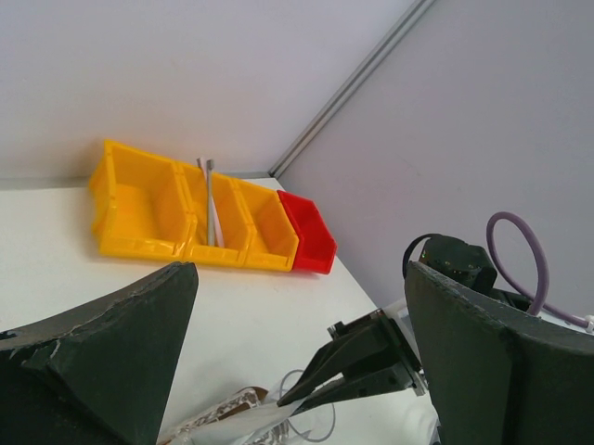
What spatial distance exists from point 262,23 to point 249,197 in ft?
1.076

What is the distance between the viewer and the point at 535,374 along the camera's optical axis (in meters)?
0.066

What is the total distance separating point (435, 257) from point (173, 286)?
277 mm

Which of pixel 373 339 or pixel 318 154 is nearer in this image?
pixel 373 339

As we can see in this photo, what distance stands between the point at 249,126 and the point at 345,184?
1.024 ft

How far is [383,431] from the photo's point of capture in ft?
2.126

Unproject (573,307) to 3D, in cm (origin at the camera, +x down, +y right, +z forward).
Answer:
(16.8, 57.0, 74.3)

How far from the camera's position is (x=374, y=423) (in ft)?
2.120

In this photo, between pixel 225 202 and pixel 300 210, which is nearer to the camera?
pixel 225 202

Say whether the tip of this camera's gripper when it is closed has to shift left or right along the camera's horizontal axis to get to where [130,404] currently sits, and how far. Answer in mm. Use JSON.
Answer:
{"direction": "left", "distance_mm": 44}

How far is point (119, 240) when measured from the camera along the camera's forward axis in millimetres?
492

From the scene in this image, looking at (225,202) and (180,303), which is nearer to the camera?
(180,303)

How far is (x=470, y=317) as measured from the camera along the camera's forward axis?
0.091 meters

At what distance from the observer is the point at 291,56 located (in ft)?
2.280

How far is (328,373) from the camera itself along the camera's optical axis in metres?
0.332

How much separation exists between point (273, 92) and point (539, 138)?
1.816ft

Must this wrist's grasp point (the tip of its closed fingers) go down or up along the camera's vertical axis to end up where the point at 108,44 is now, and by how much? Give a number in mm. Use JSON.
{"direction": "up", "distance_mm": 244}

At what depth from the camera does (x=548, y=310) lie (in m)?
0.407

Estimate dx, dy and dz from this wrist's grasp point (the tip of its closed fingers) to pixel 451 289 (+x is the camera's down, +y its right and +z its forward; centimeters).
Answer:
(0.1, 4.6, -4.1)

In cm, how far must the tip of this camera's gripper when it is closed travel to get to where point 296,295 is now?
60.6

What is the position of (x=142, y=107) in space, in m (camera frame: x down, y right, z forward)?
(-0.185, -0.240, 0.561)

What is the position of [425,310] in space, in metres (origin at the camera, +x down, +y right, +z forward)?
(0.029, 0.044, 0.124)

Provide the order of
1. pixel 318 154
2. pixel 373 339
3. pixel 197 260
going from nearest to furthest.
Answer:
pixel 373 339
pixel 197 260
pixel 318 154

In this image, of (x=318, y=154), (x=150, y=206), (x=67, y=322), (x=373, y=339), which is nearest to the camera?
(x=67, y=322)

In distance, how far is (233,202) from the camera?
0.687 metres

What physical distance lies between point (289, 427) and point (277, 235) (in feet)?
1.287

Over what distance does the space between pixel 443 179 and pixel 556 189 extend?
0.727ft
